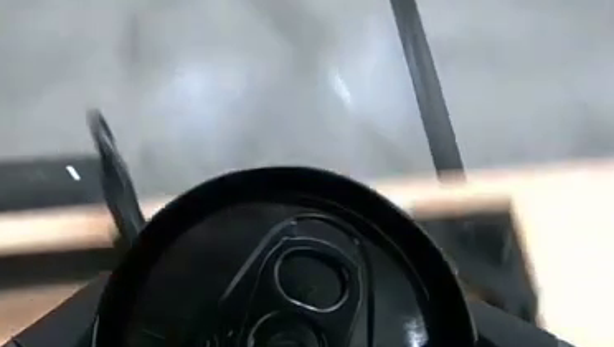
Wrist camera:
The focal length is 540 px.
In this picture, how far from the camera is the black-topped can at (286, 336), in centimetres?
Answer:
The depth is 8.6 cm.
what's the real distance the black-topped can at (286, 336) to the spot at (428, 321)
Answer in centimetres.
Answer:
Roughly 2.3 cm in a straight line.
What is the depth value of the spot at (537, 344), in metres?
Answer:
The camera is 0.079 m from the spot at (537, 344).
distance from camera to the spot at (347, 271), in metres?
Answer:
The depth is 0.091 m.
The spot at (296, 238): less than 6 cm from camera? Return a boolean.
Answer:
false
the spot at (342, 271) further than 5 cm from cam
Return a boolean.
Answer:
true
